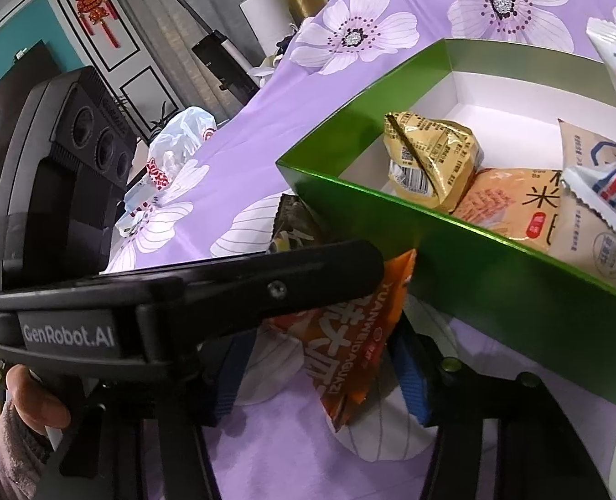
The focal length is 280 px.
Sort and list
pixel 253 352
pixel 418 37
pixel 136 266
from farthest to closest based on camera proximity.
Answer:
pixel 418 37
pixel 136 266
pixel 253 352

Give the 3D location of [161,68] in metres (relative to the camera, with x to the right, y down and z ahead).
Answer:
(-1.207, -1.440, 1.672)

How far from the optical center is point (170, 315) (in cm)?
4.4

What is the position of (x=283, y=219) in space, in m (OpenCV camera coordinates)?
(-0.012, -0.015, 0.135)

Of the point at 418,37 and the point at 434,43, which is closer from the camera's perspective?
the point at 434,43

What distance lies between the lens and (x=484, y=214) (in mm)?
101

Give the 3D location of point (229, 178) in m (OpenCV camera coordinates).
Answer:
(-0.086, -0.078, 0.291)

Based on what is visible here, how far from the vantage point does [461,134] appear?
4.79 inches

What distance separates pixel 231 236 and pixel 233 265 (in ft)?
0.551

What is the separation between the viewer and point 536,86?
0.453 ft

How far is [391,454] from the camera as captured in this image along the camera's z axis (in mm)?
92

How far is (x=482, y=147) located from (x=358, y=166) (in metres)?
0.106

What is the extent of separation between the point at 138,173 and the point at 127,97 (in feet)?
2.202

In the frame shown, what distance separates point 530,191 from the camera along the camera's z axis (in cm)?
9.3

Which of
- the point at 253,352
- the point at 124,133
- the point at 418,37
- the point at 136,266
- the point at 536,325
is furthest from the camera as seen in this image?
the point at 418,37

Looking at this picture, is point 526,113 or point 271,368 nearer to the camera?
point 271,368

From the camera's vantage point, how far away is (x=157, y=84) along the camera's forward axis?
5.746ft

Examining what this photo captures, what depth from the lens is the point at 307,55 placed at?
1.363 feet

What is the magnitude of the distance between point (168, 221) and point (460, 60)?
0.338 meters

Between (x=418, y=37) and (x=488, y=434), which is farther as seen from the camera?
(x=418, y=37)

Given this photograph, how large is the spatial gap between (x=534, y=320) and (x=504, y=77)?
0.209 metres

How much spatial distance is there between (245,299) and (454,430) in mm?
61

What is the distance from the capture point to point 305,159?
0.141 m
